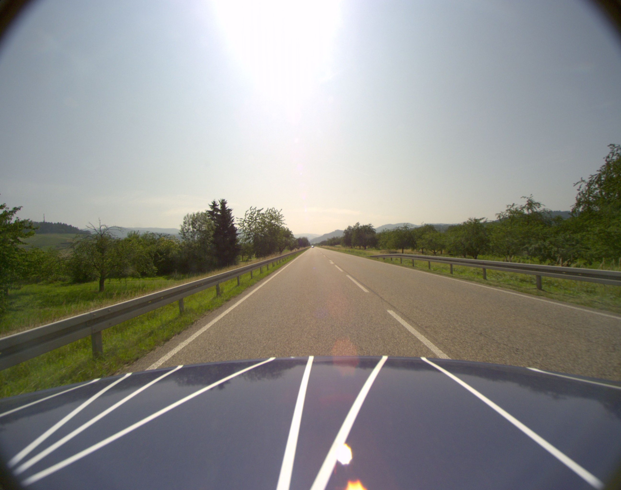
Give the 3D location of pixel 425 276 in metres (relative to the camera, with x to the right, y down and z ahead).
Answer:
(5.54, 1.43, 10.64)

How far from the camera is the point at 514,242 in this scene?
2311cm

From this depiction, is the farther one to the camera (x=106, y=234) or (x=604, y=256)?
(x=106, y=234)

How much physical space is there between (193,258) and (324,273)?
33779mm

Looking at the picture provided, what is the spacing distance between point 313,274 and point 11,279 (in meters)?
19.3

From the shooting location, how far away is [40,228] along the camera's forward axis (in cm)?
1708

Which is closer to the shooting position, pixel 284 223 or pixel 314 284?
pixel 314 284

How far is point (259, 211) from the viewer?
35.7 metres

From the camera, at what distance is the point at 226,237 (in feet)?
152

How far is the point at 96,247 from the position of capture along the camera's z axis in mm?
21904

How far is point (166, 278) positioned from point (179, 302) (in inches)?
1311

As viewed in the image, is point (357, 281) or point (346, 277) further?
point (346, 277)

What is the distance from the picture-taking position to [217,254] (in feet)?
148

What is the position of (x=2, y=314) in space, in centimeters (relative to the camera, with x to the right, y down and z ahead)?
(-2016, 434, 1421)

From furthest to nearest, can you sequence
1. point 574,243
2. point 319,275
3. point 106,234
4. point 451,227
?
point 451,227
point 106,234
point 574,243
point 319,275

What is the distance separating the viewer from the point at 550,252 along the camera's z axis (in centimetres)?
1887

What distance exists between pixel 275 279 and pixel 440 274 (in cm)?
868

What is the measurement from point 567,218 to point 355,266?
144 feet

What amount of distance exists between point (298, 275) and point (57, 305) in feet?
71.2

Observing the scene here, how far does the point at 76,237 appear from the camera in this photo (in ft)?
69.0

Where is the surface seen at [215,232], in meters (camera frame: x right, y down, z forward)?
(-19.95, -3.16, 45.25)

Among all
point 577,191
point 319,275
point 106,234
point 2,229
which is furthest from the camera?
point 577,191

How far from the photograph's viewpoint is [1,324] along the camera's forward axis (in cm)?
1359
